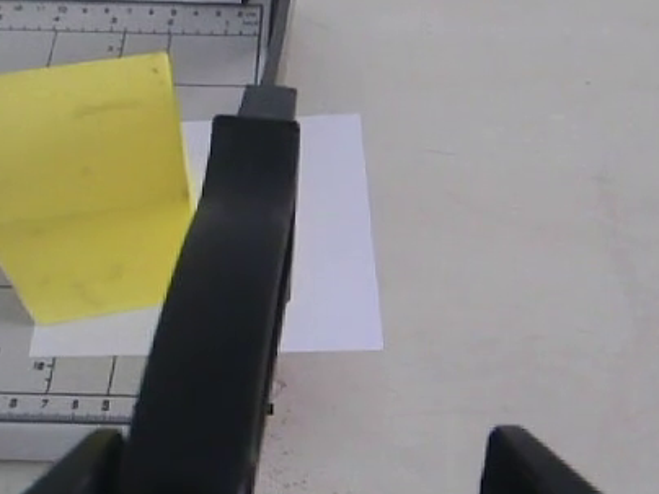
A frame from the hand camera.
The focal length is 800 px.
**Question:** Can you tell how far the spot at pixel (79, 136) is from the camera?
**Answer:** 24.5 centimeters

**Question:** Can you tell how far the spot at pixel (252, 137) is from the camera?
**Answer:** 17.6 centimeters

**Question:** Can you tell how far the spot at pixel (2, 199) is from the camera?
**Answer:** 23.1 centimeters

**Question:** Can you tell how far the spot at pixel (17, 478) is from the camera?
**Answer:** 28.3 centimeters

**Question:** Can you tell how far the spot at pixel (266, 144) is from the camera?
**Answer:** 17.4 centimeters

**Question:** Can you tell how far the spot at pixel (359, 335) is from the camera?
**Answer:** 31.8 centimeters

